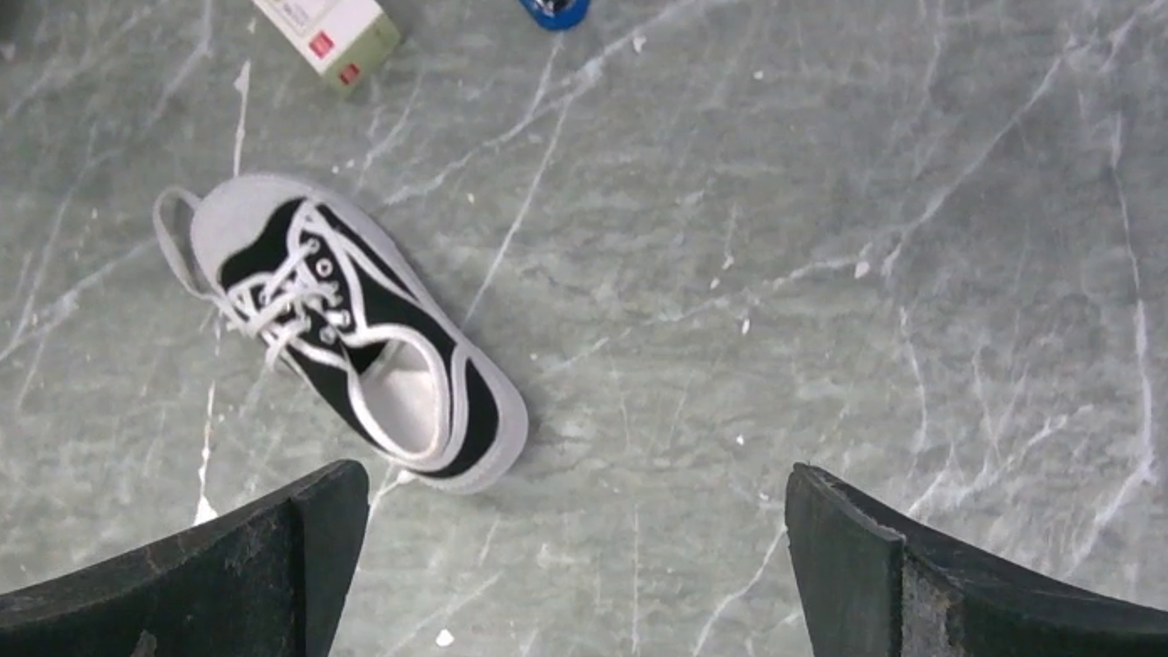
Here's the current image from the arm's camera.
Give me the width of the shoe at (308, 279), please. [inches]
3.5 inches
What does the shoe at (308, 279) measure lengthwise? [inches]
9.8 inches
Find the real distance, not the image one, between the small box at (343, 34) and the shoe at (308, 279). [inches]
6.0 inches
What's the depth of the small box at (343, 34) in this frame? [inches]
17.2 inches
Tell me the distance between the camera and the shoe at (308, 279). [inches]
16.4 inches
